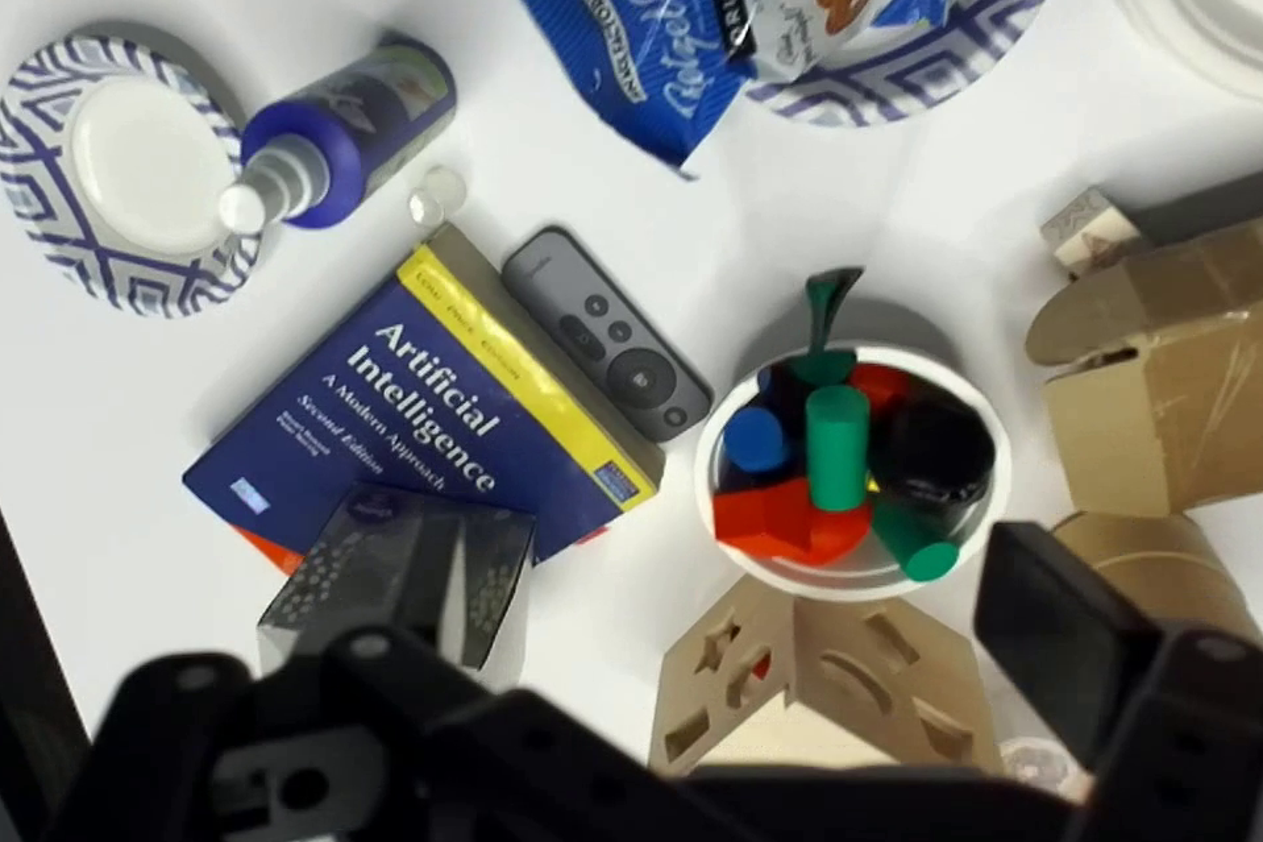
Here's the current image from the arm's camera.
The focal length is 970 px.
What depth would a depth sensor at the camera report for the grey remote? (Unit: mm) A rough figure will do. Just the number.
=> 530
The grey remote — real length? (Unit: mm) A rough figure will do. Just the number.
=> 138
Hey, how wide's the grey remote? (Unit: mm) A rough figure will do. Just the number.
=> 46
